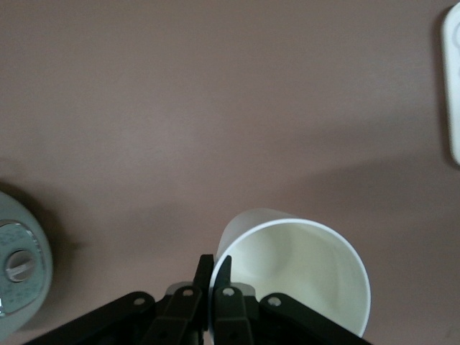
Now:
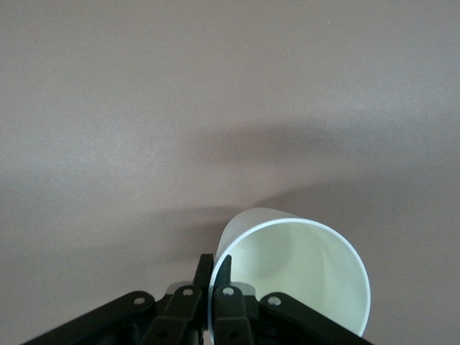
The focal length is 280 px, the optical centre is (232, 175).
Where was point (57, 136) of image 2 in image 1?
[122, 109]
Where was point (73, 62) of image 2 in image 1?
[128, 69]
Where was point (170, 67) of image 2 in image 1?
[178, 66]
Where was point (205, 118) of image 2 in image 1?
[199, 94]
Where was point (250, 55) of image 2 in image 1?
[222, 55]
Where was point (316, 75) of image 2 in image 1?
[262, 62]
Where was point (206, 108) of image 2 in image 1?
[199, 87]
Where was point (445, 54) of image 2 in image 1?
[344, 42]
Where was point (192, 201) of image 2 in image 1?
[195, 141]
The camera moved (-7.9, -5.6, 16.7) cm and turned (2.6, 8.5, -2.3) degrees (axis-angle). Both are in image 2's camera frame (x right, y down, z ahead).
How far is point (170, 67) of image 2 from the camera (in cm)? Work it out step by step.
In image 1: (178, 66)
Lens distortion: small
Without the rotation = (178, 66) rotated by (-2.6, -8.5, 2.3) degrees = (139, 73)
Shift in x = 139 - 170 = -31 px
Pixels from centre = 139 - 232 = -93 px
Depth = (focal length · move right - pixels from centre · move ahead) / shift = (280 · (-7.9) - (-93) · 16.7) / (-31) = (-2212 - (-1553.1)) / (-31) = -658.9 / (-31) = 21.3 cm
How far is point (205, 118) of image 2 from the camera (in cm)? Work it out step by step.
In image 1: (199, 94)
Lens distortion: small
Without the rotation = (199, 94) rotated by (-2.6, -8.5, 2.3) degrees = (160, 103)
Shift in x = 160 - 205 = -45 px
Pixels from centre = 160 - 232 = -72 px
Depth = (focal length · move right - pixels from centre · move ahead) / shift = (280 · (-7.9) - (-72) · 16.7) / (-45) = (-2212 - (-1202.4)) / (-45) = -1009.6 / (-45) = 22.4 cm
